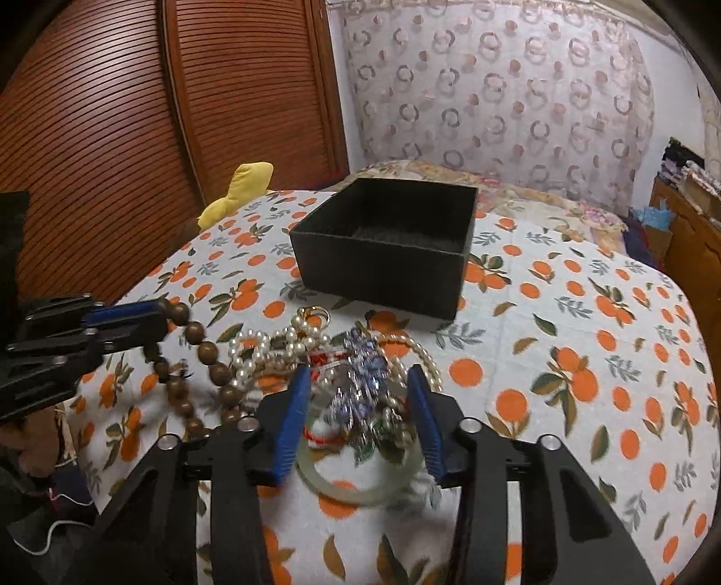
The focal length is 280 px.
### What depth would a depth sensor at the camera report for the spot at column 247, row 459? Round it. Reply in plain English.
0.06 m.

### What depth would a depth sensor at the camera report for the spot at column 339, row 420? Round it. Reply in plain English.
0.12 m.

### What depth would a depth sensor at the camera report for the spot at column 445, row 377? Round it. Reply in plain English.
0.16 m.

